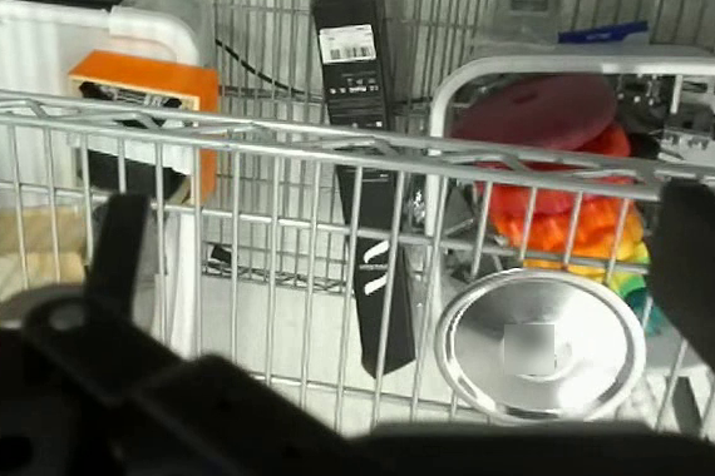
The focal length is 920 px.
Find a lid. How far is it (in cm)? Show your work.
Location: (540, 335)
Opposite edges: (437, 344), (644, 344)
Span in pixels = 644 - 437 = 207 px
Physical span ≈ 9.9 cm
Depth = focal length · physical span / span in pixels = 920 · 9.9 / 207 = 44.0 cm
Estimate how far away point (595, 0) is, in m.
1.012
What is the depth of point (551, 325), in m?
0.464
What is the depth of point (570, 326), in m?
0.461
